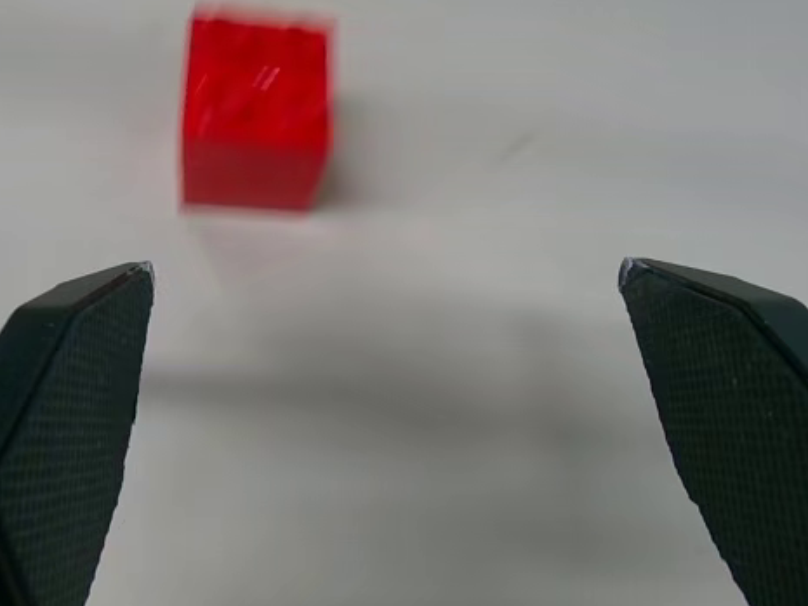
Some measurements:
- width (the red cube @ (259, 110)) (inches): 1.2
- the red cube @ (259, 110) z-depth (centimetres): 14.1
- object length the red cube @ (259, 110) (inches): 1.7
